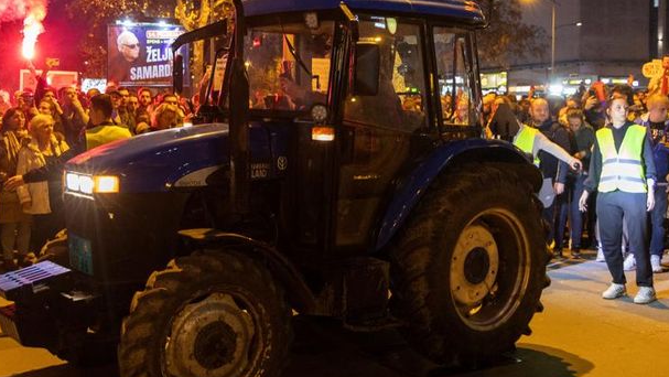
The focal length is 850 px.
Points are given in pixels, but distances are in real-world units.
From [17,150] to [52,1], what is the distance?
78.4 feet

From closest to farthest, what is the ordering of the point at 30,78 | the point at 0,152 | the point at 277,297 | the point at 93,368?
the point at 277,297 → the point at 93,368 → the point at 0,152 → the point at 30,78

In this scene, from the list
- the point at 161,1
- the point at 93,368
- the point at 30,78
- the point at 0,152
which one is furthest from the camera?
the point at 161,1

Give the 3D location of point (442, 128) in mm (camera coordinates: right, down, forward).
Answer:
(816, -456, 6535)

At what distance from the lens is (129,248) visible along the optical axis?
5397 millimetres

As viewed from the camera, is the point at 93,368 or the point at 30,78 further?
the point at 30,78

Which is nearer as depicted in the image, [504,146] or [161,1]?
[504,146]

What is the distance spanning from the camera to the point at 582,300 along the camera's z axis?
9.05 metres

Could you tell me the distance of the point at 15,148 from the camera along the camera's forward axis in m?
10.5

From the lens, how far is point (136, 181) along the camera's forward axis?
5274 millimetres

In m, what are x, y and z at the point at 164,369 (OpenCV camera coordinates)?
(-1.01, 1.08, 5.02)

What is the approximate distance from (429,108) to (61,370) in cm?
346

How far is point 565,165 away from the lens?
11.8 metres

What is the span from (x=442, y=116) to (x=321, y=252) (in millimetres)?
1461

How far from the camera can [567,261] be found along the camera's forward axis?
37.4 ft

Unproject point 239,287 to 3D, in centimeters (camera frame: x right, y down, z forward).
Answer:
(-58, 61, 522)

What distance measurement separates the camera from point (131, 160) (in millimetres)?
5307

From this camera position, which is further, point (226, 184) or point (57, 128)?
point (57, 128)

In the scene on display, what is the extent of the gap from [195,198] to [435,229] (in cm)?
178

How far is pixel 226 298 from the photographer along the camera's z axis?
525cm

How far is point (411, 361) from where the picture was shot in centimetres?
663

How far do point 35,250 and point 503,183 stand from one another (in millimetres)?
6238

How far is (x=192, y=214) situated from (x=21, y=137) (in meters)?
6.01
